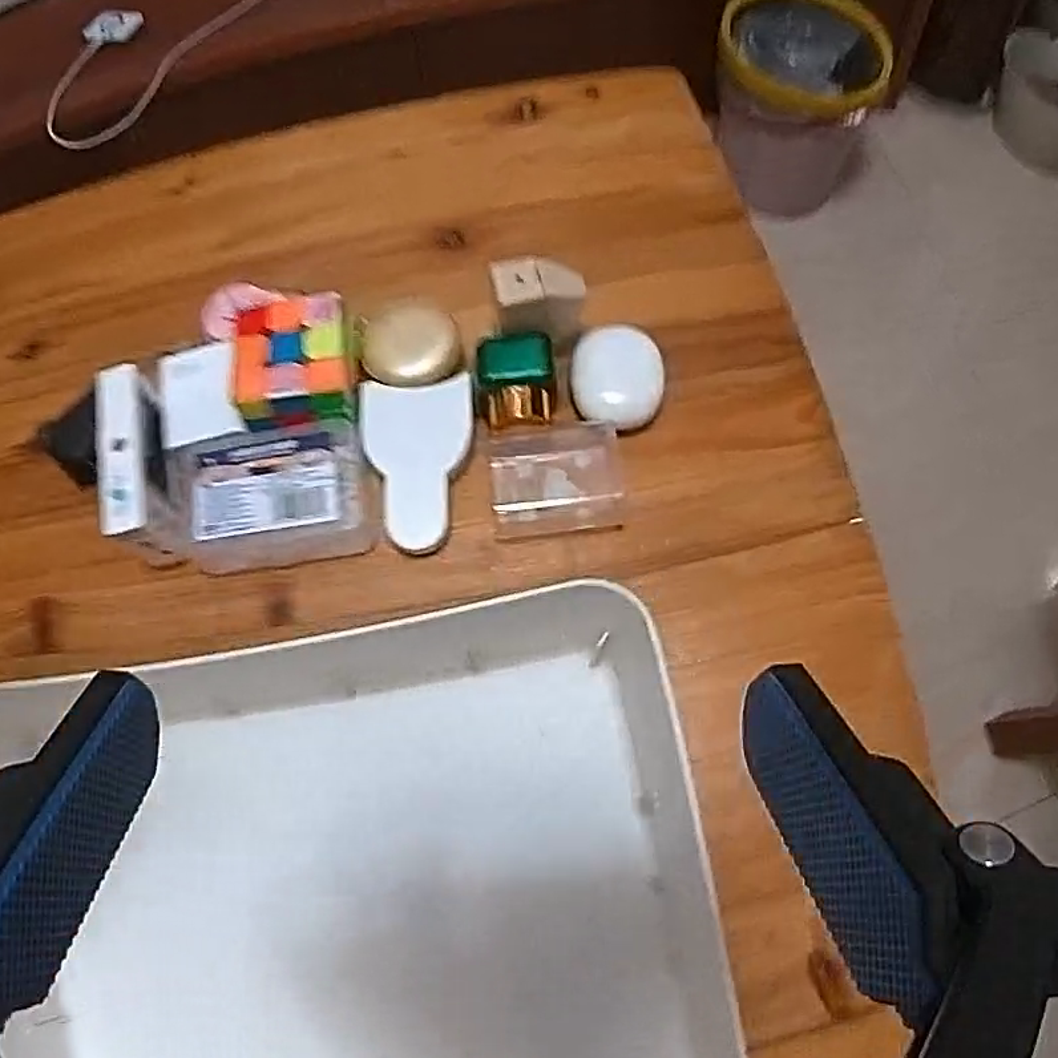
Before the grasp: does the scrambled puzzle cube located at (290, 344) fit within a 100 mm grip aperture? (Y/N) Y
closer one? the white tray located at (400, 968) / the scrambled puzzle cube located at (290, 344) the white tray
